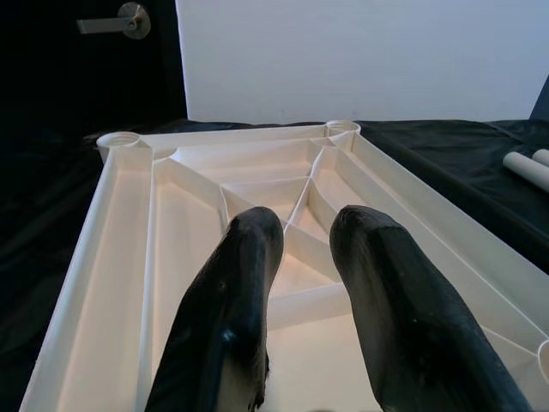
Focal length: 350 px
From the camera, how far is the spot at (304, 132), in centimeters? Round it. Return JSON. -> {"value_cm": 47}
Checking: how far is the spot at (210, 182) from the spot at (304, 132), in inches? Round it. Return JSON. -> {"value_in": 8}
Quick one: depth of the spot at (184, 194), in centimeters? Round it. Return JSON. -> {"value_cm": 33}
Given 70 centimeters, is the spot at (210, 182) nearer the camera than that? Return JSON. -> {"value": true}
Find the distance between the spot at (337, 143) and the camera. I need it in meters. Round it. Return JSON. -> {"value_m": 0.45}
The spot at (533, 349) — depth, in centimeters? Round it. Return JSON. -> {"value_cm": 18}
